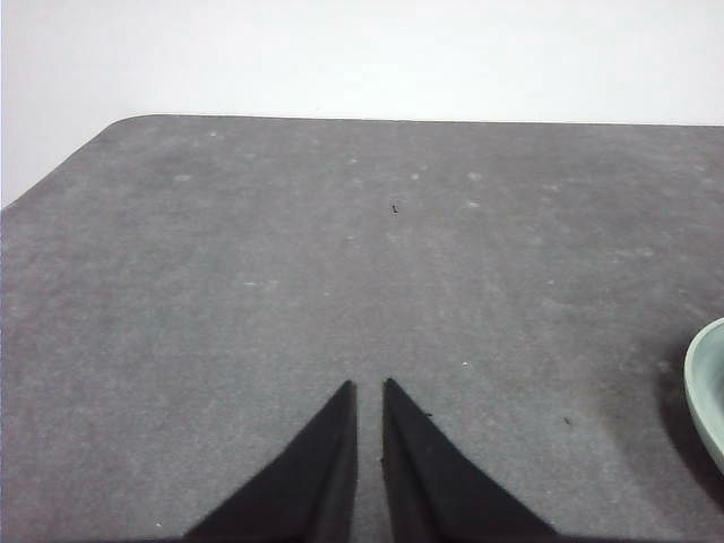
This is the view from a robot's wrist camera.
Depth to the spot at [232, 258], please. (Unit: inches) Just the number. 15.5
Would you say the spot at [324, 253] is behind the spot at [172, 31], depth-wise, from the camera's view? True or false? False
Need depth of the spot at [192, 45] from the camera. (Unit: inches) Just the number. 25.4
Find the distance between the spot at [172, 31] and the spot at [324, 253]. (Unit: inches) Just the number. 16.5
Is the spot at [236, 154] farther from the camera than the spot at [516, 408], or is it the other way around? spot at [236, 154]
